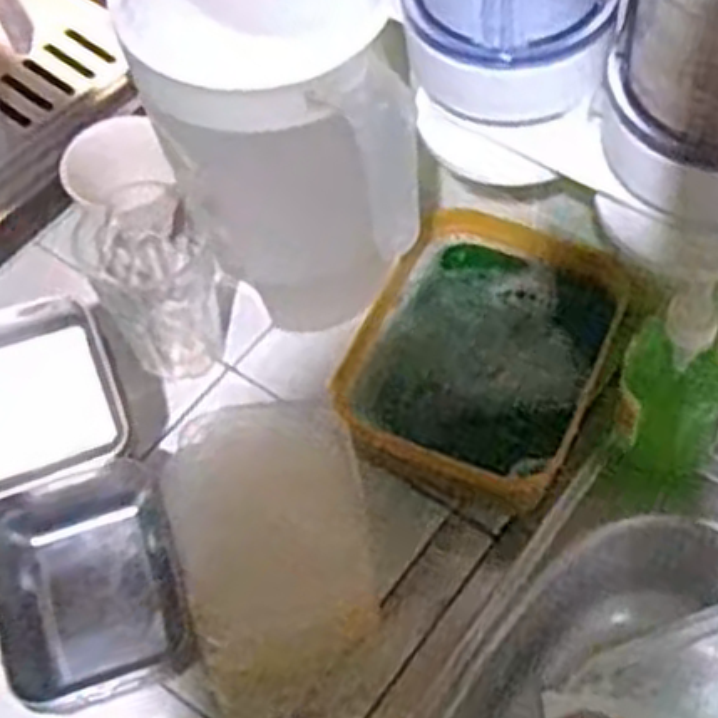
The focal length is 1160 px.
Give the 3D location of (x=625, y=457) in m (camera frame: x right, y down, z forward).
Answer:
(0.180, 0.067, 0.768)

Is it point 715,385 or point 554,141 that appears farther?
point 715,385

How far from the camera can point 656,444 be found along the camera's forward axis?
763 millimetres

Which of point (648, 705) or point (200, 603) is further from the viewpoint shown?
point (648, 705)

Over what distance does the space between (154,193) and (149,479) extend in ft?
0.65

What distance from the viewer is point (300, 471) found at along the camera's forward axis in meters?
0.77

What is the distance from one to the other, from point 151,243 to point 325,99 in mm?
225

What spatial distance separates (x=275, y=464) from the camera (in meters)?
0.77

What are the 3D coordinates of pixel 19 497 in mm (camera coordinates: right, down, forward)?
(-208, 86, 743)

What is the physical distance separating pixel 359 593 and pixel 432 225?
267mm

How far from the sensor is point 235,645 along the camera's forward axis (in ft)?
2.41

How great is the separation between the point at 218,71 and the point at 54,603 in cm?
34.3

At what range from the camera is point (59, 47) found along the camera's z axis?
1.10 m

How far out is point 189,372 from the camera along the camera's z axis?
2.760ft

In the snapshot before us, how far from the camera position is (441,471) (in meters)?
0.78

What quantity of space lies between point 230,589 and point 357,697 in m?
0.10

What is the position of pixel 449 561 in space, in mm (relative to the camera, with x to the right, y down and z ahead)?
(60, 133, 760)

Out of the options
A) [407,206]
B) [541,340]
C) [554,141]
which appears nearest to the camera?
[554,141]

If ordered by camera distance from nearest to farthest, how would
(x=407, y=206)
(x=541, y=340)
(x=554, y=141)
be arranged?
(x=554, y=141), (x=407, y=206), (x=541, y=340)

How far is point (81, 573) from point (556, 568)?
30.3 centimetres

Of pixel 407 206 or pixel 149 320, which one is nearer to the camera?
pixel 407 206

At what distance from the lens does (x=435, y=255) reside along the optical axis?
83.5 centimetres

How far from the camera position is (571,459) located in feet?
2.52
